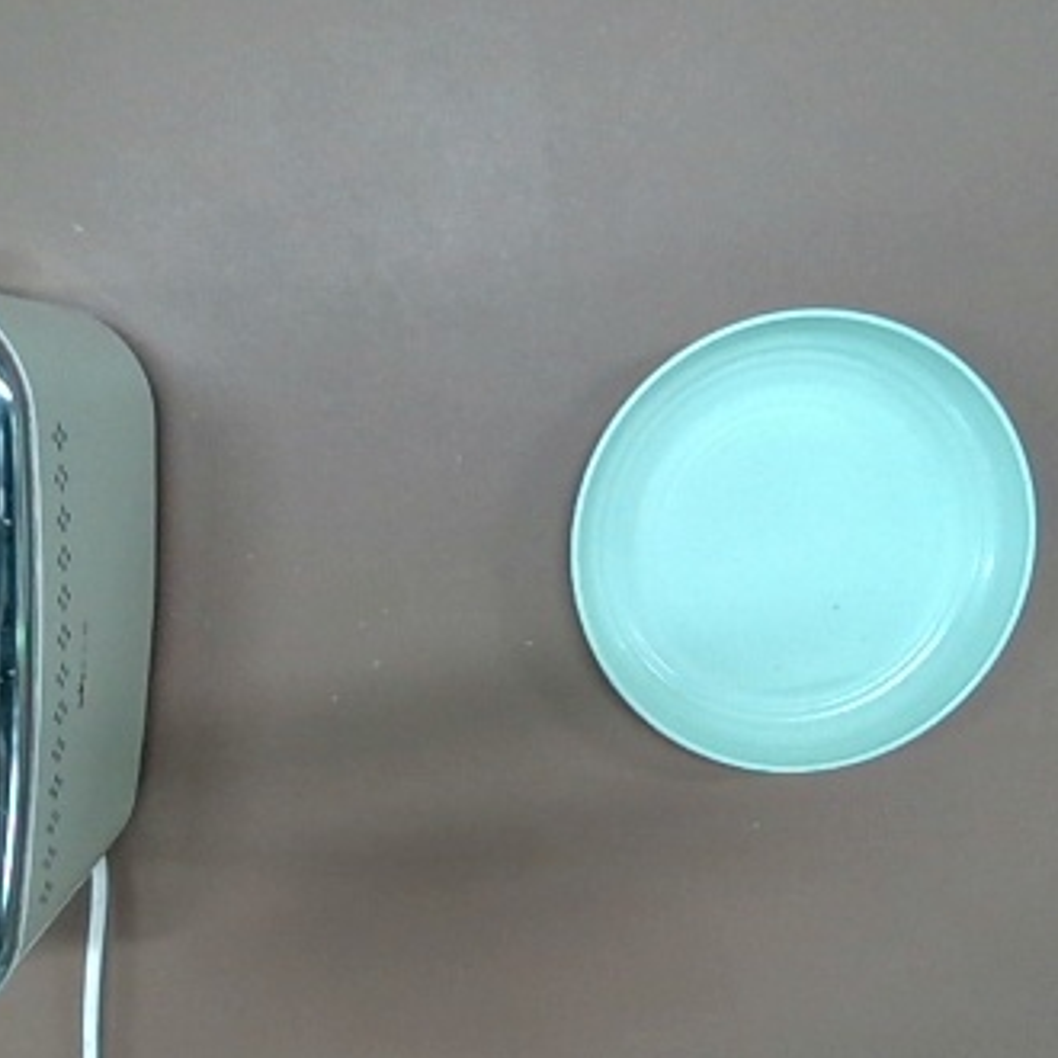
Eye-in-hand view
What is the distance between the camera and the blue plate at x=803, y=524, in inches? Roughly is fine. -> 21 inches.
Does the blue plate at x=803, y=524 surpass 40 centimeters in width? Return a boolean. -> False
